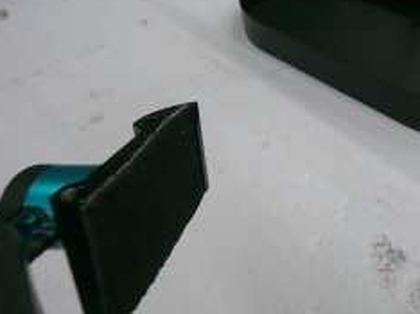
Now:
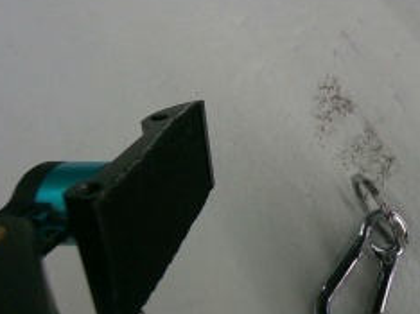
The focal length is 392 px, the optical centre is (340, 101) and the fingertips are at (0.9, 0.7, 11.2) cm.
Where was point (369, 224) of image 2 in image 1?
out of view
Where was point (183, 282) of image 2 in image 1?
out of view
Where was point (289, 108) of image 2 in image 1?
[354, 268]
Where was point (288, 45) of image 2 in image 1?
[337, 216]
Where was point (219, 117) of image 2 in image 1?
[295, 289]
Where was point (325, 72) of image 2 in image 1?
[374, 232]
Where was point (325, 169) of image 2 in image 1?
out of view
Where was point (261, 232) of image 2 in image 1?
out of view
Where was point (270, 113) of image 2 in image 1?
[339, 276]
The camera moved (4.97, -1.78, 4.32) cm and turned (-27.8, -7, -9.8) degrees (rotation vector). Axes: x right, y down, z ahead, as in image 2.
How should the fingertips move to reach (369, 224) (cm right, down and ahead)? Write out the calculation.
Same point in image 1: out of view, so can't triangulate
Estimated depth ≈ 15.5 cm
Right of the camera = (x − centre x) × depth / focal length = (369 − 340) × 15.5 / 392 = 1.1 cm
Down from the camera = (y − centre y) × depth / focal length = (224 − 101) × 15.5 / 392 = 4.9 cm
Offset = (right, down, depth) − fingertips = (1.1, 4.9, 15.5) − (0.9, 0.7, 11.2) = (0.2, 4.2, 4.3) cm
Between the fingers? no
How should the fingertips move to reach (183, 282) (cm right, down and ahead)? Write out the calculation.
Same point in image 1: out of view, so can't triangulate
Estimated depth ≈ 14.7 cm
Right of the camera = (x − centre x) × depth / focal length = (183 − 340) × 14.7 / 392 = -5.9 cm
Down from the camera = (y − centre y) × depth / focal length = (282 − 101) × 14.7 / 392 = 6.8 cm
Offset = (right, down, depth) − fingertips = (-5.9, 6.8, 14.7) − (0.9, 0.7, 11.2) = (-6.8, 6.1, 3.5) cm
Between the fingers? no
